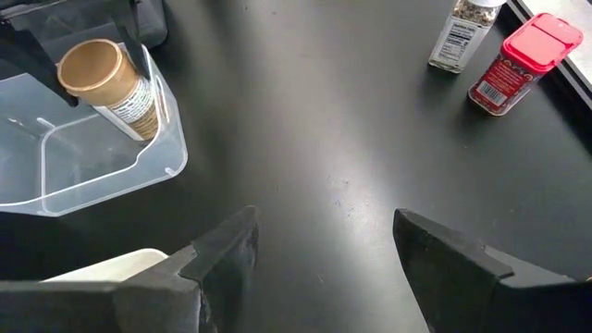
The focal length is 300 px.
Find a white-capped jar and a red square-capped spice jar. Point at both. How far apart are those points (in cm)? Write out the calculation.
White-capped jar: pixel (474, 14), depth: about 30.0 cm
Red square-capped spice jar: pixel (541, 43), depth: about 28.0 cm
Difference across the image: about 6.4 cm
Depth difference = 30.0 - 28.0 = 2.0 cm
Straight-line distance = sqrt(difference across the image^2 + depth difference^2) = sqrt(6.4^2 + 2.0^2) = 6.7 cm
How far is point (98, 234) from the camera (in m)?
0.335
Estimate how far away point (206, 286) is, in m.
0.063
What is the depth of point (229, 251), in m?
0.076
